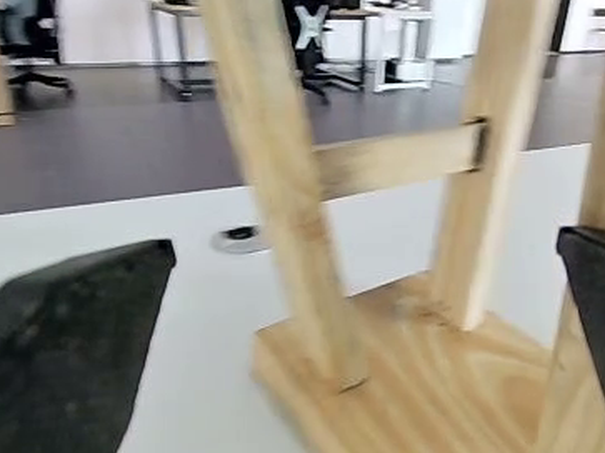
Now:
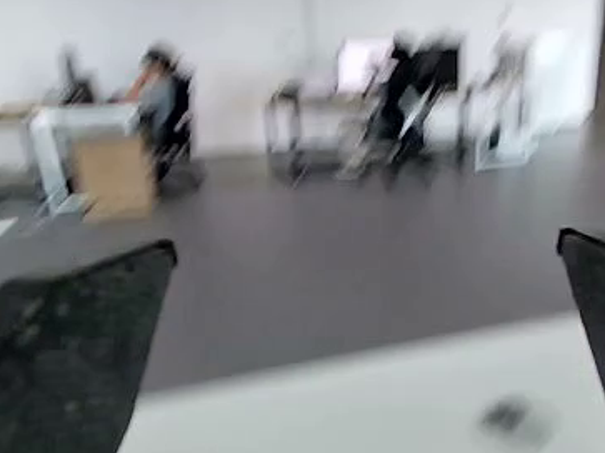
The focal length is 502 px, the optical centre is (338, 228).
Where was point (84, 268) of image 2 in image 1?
on the gripper
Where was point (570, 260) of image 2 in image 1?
on the gripper
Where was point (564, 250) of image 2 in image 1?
on the gripper
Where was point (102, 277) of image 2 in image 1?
on the gripper
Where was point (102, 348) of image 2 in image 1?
on the gripper
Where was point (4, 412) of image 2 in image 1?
on the gripper
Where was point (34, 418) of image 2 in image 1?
on the gripper
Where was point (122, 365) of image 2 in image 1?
on the gripper
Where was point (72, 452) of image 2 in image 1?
on the gripper
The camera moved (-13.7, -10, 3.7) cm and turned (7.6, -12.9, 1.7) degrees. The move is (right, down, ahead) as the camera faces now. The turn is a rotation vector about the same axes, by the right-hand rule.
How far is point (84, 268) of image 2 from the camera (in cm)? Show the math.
In image 1: it moves with the camera, so can't triangulate
Depth by eye ≈ 7.5 cm
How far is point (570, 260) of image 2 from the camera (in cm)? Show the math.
In image 1: it moves with the camera, so can't triangulate
Depth by eye ≈ 9.4 cm
